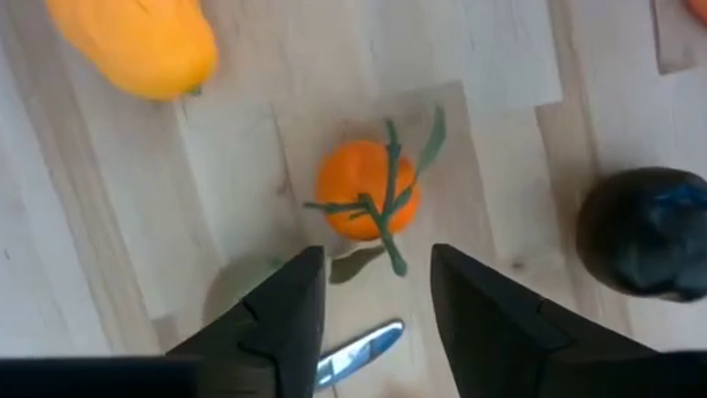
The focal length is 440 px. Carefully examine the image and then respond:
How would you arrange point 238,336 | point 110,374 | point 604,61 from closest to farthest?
point 110,374 → point 238,336 → point 604,61

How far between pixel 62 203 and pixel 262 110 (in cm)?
11.1

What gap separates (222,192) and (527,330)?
6.81 inches

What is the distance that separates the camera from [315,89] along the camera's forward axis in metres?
0.203

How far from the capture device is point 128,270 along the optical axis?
219mm

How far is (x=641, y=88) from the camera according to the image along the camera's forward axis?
20.0 centimetres

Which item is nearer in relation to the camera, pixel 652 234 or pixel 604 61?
pixel 652 234

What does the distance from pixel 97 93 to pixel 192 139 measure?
0.050 meters

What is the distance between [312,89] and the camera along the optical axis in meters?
0.203

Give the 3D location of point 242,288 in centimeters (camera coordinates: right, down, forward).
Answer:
(-4.8, 3.8, 18.9)

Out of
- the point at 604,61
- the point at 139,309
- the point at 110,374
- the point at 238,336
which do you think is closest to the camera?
the point at 110,374

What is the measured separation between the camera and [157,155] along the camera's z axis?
0.685ft

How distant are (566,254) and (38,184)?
0.262m

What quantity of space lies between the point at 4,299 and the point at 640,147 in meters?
0.325

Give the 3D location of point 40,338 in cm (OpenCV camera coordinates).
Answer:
(-16.4, 7.3, 22.6)

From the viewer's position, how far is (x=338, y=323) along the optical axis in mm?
222

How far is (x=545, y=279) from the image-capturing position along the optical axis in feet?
0.711

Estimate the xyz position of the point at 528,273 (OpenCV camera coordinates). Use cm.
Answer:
(8.6, 3.6, 21.6)

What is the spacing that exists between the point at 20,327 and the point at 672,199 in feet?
1.016

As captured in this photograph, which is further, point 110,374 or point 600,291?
point 600,291

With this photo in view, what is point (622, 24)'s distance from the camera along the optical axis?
0.642 feet

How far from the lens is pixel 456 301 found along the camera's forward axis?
0.291ft

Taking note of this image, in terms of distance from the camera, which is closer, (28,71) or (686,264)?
(686,264)
